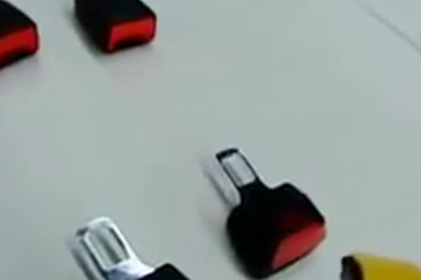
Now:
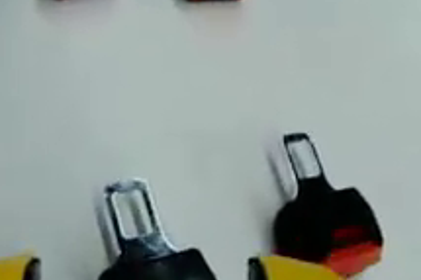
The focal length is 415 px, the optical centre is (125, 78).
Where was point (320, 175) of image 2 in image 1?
[255, 179]
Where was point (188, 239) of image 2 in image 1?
[159, 257]
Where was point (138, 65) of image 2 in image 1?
[74, 120]
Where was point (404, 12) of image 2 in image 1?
[300, 18]
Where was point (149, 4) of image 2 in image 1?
[71, 62]
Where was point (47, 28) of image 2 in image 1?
out of view
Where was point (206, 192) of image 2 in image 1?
[161, 216]
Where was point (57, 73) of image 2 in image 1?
[5, 141]
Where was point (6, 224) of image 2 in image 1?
out of view
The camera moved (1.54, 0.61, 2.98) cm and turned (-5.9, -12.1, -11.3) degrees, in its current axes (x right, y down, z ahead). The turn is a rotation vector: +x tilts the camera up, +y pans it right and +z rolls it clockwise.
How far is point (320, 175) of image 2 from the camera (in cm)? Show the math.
In image 1: (255, 179)
Lens distortion: too large to triangulate
Depth ≈ 20.9 cm
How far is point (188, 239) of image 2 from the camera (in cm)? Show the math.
In image 1: (159, 257)
Lens distortion: too large to triangulate
Depth ≈ 19.4 cm
